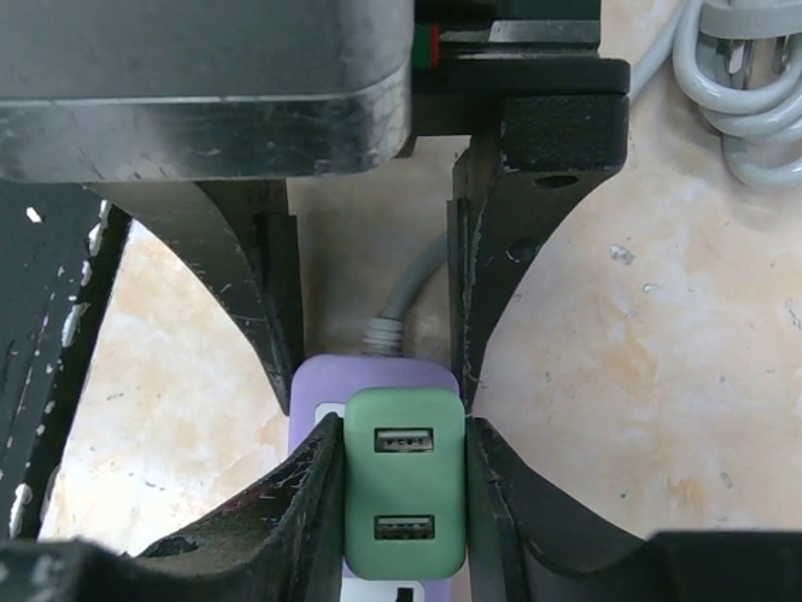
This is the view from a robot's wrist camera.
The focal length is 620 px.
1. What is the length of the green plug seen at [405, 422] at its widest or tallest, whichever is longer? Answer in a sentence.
The longest visible dimension of the green plug seen at [405, 422] is 3.8 centimeters.
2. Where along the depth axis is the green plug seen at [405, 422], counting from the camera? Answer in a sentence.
The camera is separated from the green plug seen at [405, 422] by 12.7 centimeters.
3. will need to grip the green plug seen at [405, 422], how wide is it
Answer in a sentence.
The physical width of the green plug seen at [405, 422] comes out to 1.9 centimeters.
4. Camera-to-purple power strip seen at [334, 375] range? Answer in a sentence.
The range from the camera to the purple power strip seen at [334, 375] is 17.5 centimeters.
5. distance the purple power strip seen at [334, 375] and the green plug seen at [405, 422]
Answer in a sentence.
Going straight from the purple power strip seen at [334, 375] to the green plug seen at [405, 422] covers 5.4 centimeters.
